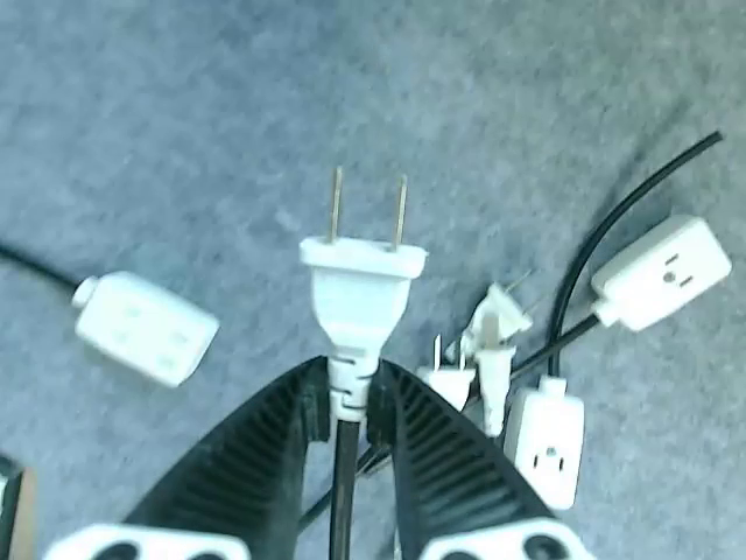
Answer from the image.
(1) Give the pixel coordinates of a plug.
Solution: (356,281)
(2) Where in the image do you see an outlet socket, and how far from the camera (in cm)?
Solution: (146,330), 23 cm
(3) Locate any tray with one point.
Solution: no tray in this image
